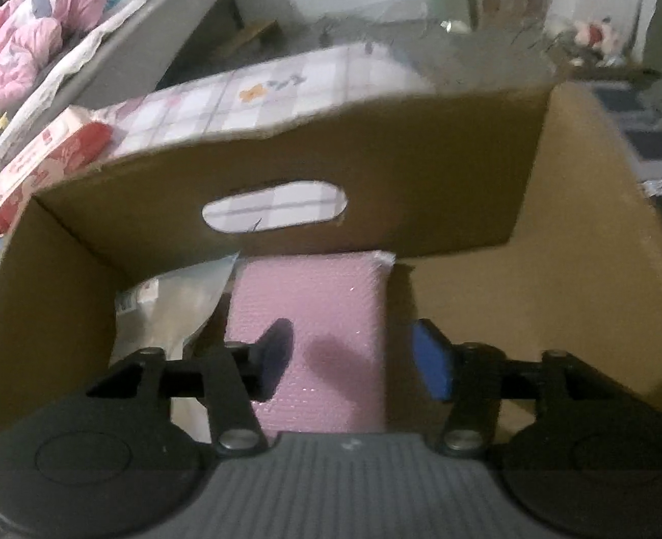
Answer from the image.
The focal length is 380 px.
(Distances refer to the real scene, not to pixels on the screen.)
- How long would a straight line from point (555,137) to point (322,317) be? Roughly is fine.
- about 13 centimeters
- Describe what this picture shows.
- A black gripper is held over an open cardboard box with a pink bubble-wrapped package and a clear plastic packet inside, and a checked cloth lies behind it.
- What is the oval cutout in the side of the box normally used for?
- Holding and carrying the box
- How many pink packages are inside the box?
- There is one pink package inside the box.
